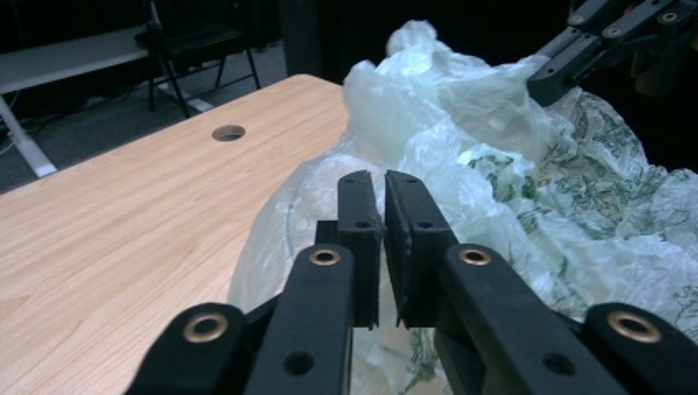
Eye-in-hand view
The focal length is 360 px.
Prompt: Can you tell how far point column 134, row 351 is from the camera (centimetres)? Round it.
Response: Estimated at 28 centimetres.

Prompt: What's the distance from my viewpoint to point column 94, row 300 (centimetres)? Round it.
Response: Depth: 32 centimetres.

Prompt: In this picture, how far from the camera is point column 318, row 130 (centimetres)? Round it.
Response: Point column 318, row 130 sits about 55 centimetres away.

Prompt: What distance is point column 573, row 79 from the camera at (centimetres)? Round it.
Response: Point column 573, row 79 sits about 19 centimetres away.

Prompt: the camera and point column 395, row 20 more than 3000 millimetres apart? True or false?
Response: false

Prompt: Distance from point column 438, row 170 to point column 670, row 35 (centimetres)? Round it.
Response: Close to 14 centimetres.

